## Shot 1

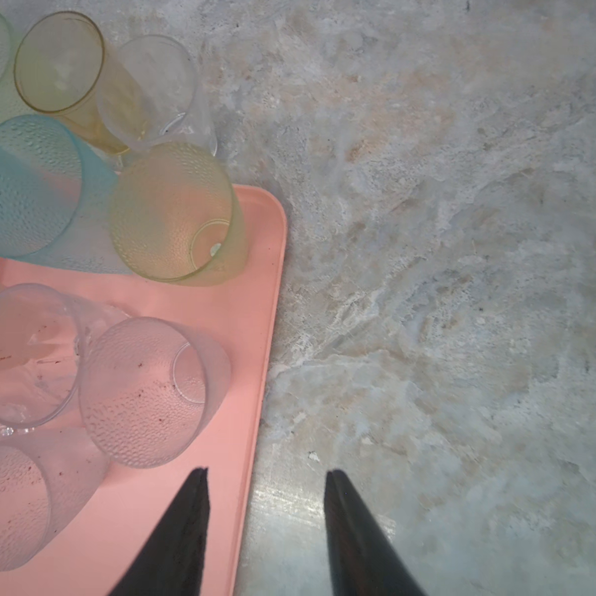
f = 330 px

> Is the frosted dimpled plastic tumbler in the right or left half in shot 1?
left
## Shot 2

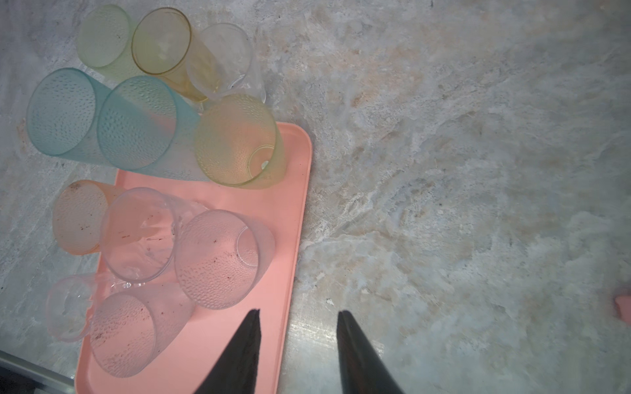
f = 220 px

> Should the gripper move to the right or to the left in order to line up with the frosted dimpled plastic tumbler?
left
